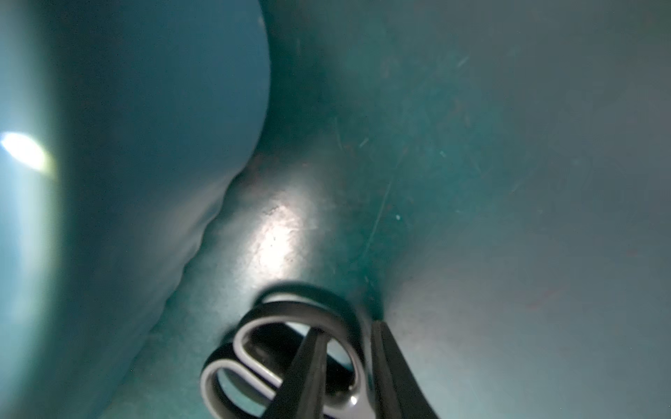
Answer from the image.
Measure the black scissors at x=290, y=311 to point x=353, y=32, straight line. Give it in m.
0.091
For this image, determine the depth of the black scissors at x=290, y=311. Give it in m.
0.089
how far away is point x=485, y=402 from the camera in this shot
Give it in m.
0.108
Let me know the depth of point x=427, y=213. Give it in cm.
8.5
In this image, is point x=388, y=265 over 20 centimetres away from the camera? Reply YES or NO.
NO
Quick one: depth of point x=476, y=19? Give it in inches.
2.7
